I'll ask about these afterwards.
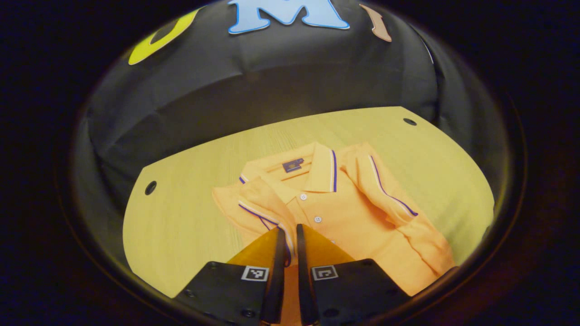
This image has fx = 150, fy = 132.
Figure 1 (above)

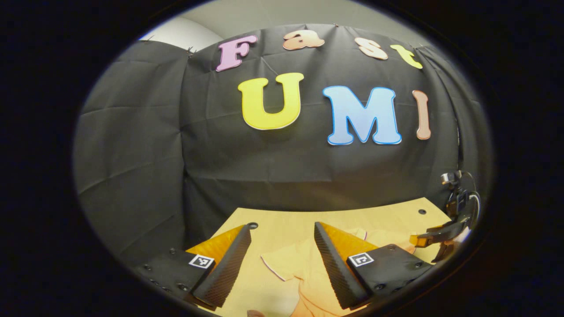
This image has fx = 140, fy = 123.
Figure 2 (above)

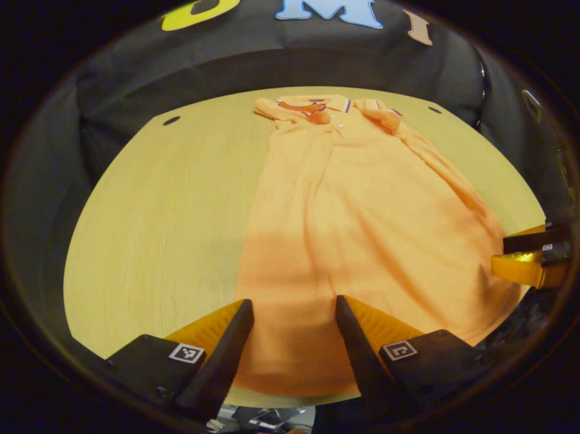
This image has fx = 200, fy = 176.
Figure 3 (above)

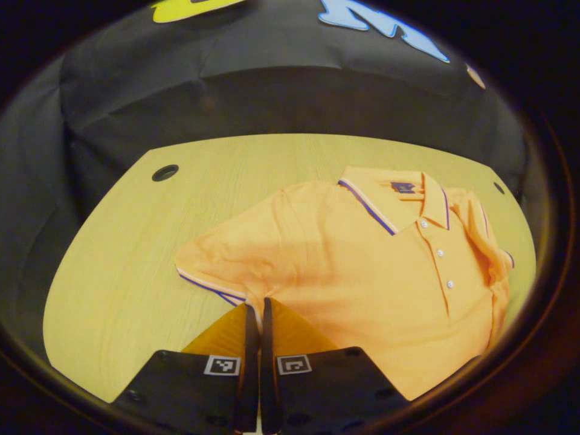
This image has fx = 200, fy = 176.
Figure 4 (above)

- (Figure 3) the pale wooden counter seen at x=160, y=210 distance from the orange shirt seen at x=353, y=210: 24.7 centimeters
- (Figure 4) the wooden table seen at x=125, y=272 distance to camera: 15.7 centimeters
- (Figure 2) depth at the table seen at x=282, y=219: 64.6 centimeters
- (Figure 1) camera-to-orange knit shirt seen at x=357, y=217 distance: 18.1 centimeters
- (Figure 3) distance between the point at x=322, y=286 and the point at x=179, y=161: 31.7 centimeters
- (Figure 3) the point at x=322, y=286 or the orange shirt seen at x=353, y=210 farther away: the orange shirt seen at x=353, y=210
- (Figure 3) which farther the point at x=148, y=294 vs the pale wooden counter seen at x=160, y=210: the pale wooden counter seen at x=160, y=210
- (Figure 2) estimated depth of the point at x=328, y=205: 70.9 centimeters
